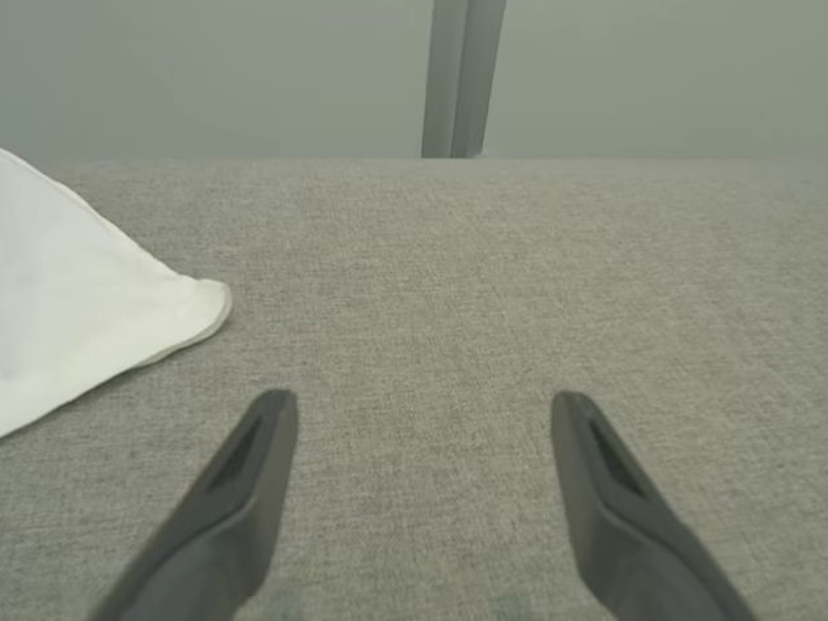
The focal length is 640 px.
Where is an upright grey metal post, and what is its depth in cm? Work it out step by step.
Location: (465, 43)
Opposite edges: (430, 38), (498, 45)
Apparent size = √((498 - 430)² + (45 - 38)²) = 68 px
Physical size ≈ 6.2 cm
Depth = focal length · physical size / apparent size = 640 · 6.2 / 68 = 58.4 cm
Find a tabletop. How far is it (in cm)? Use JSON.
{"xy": [743, 317], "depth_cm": 20.9}
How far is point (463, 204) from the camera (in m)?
0.254
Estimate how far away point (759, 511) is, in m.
0.150
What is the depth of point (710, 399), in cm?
17.7
